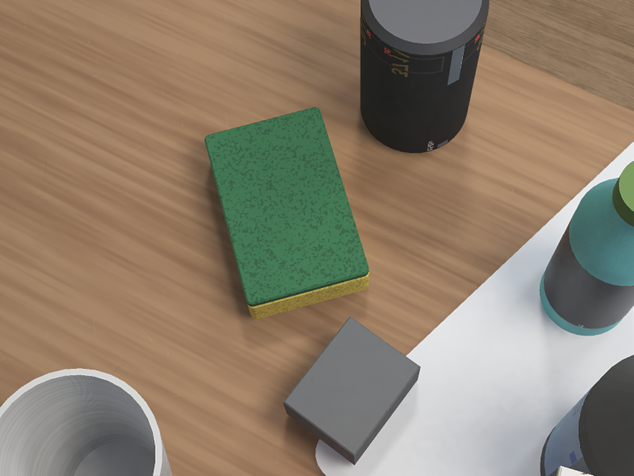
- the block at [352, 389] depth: 54.8 cm
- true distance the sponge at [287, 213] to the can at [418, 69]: 11.3 cm
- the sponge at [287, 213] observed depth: 58.8 cm
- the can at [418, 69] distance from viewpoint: 53.6 cm
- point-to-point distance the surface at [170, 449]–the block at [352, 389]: 10.9 cm
